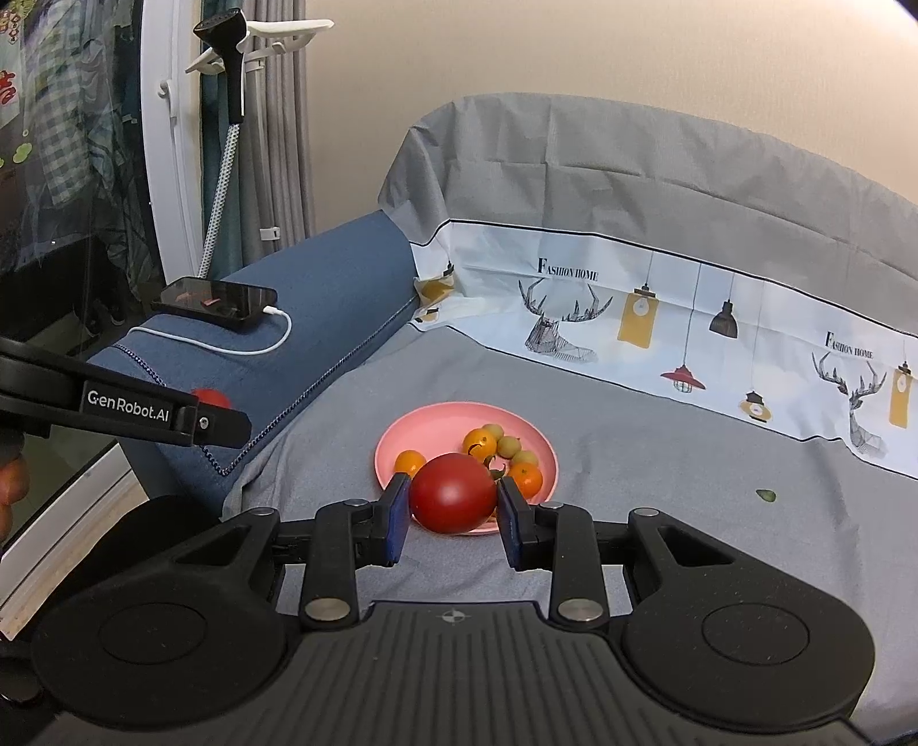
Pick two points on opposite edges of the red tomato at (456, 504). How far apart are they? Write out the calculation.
True span ~ 2.6 cm
Endpoints: (434, 458), (469, 530)
Apparent span = sqrt((469 - 434)**2 + (530 - 458)**2) = 80 px
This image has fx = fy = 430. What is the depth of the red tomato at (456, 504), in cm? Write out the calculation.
Depth = focal length * true span / apparent span = 430 * 2.6 / 80 = 14.0 cm
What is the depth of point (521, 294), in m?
0.814
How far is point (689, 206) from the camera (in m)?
0.639
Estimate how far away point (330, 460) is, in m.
0.472
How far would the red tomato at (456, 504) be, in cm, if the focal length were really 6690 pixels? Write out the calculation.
Depth = focal length * true span / apparent span = 6690 * 2.6 / 80 = 217.4 cm
